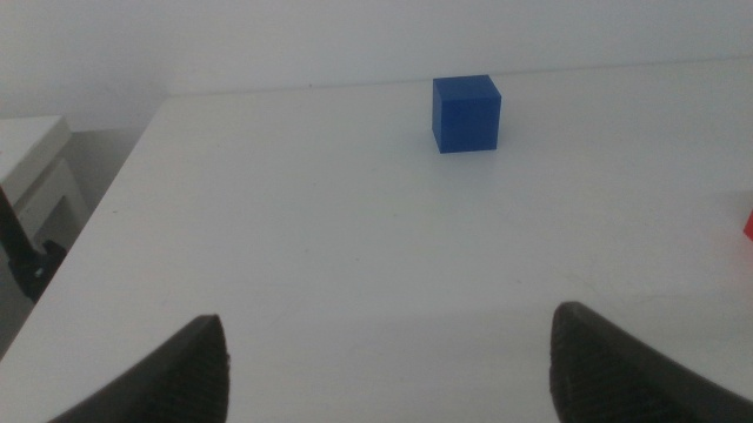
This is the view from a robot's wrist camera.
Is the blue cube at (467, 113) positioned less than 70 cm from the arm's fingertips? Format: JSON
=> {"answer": true}
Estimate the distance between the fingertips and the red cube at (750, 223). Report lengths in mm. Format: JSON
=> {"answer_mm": 342}
